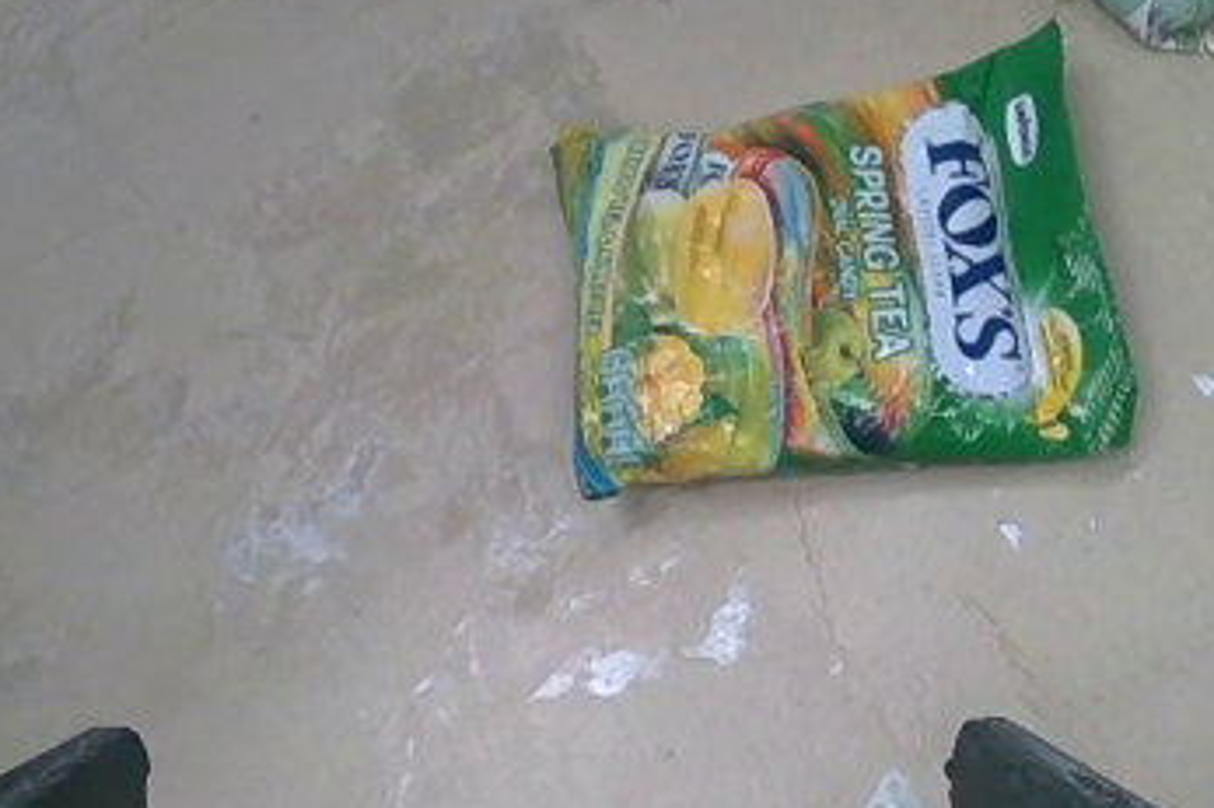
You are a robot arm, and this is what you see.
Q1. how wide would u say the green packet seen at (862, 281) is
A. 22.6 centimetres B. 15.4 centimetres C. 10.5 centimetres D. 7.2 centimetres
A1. B. 15.4 centimetres

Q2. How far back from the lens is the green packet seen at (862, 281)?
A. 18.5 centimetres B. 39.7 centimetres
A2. B. 39.7 centimetres

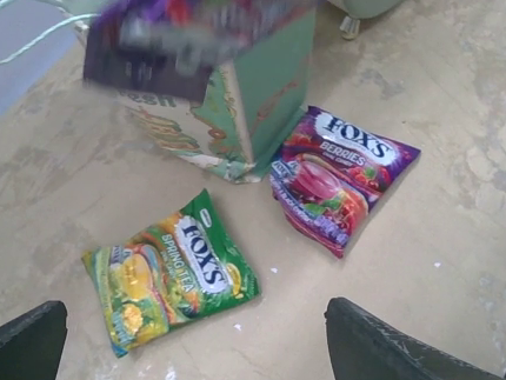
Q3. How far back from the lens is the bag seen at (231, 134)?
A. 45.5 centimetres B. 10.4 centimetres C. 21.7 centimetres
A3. A. 45.5 centimetres

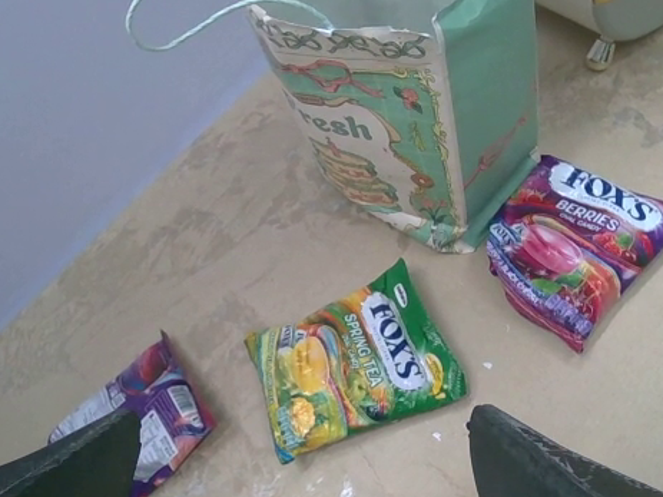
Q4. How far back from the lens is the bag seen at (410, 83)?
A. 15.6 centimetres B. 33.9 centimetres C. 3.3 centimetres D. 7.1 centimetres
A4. B. 33.9 centimetres

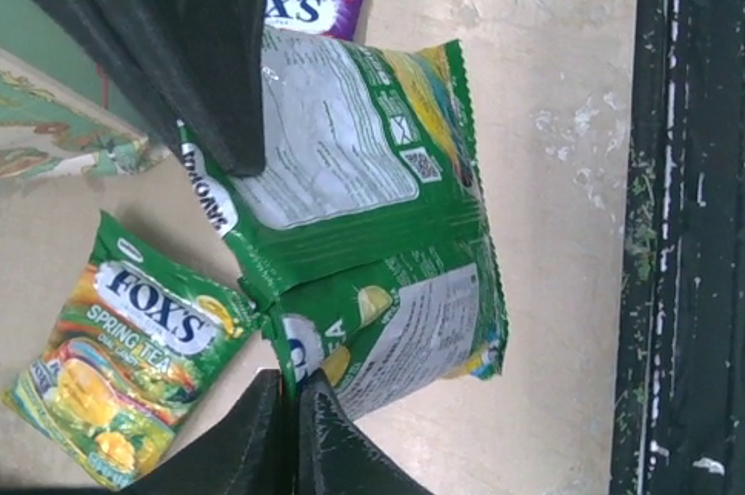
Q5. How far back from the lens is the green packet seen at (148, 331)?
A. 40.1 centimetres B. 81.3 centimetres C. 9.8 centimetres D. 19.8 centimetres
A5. A. 40.1 centimetres

